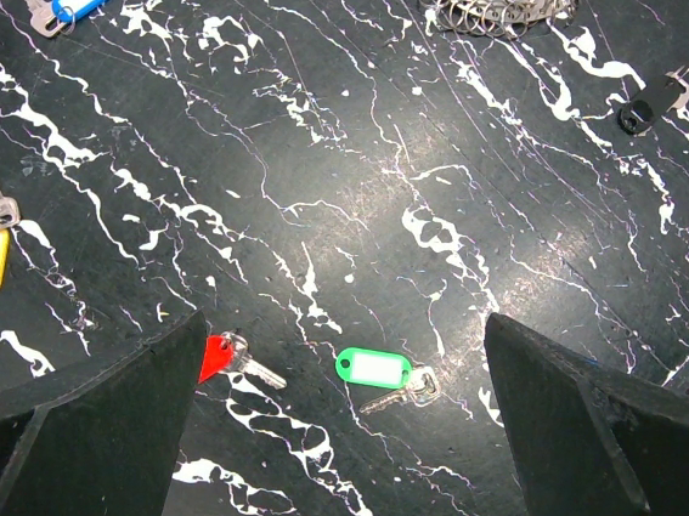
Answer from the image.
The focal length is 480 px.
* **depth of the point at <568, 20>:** 0.332 meters
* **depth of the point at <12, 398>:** 0.081 meters
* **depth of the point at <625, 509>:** 0.072 meters
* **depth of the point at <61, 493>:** 0.079 meters
